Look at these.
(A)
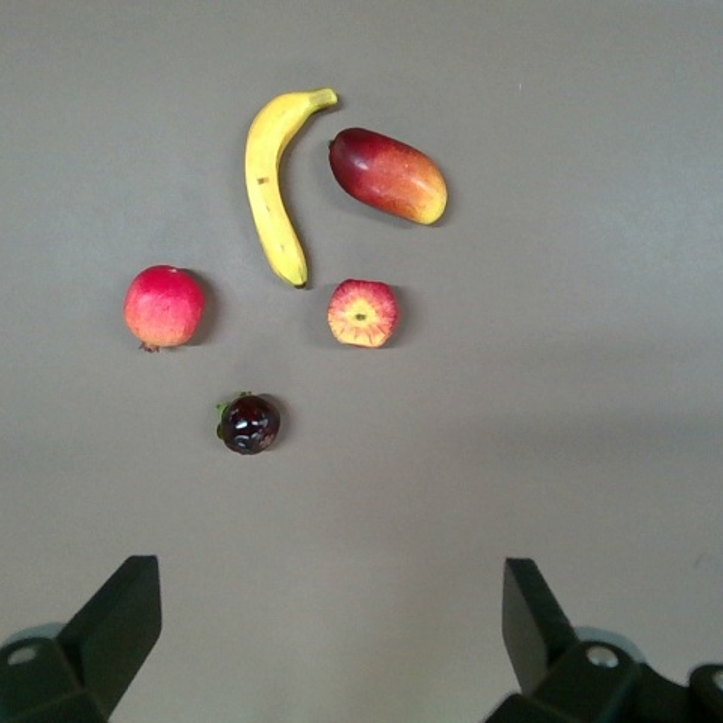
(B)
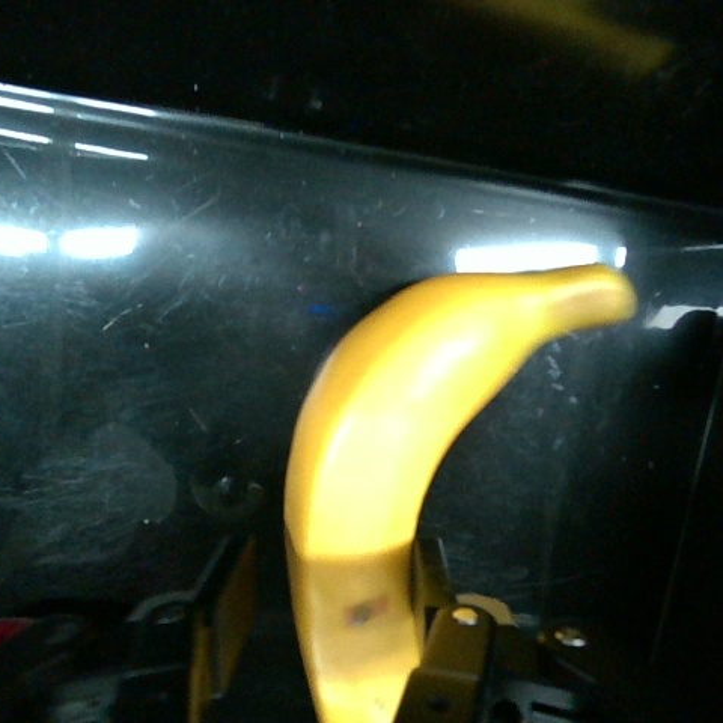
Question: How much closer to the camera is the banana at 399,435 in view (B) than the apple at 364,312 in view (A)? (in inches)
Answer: 15.7 inches

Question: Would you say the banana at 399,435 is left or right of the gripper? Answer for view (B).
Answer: right

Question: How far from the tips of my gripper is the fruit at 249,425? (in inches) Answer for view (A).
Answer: 16.9 inches

